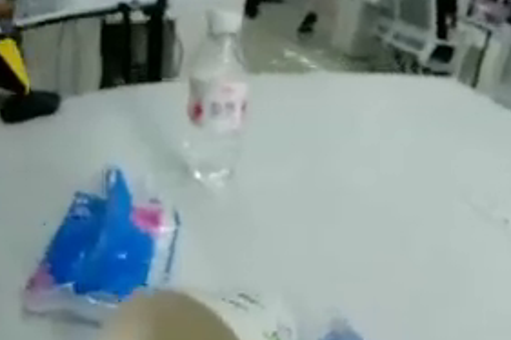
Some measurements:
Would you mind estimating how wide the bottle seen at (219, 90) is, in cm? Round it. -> Close to 5 cm.
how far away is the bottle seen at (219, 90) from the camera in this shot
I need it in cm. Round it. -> 34 cm.
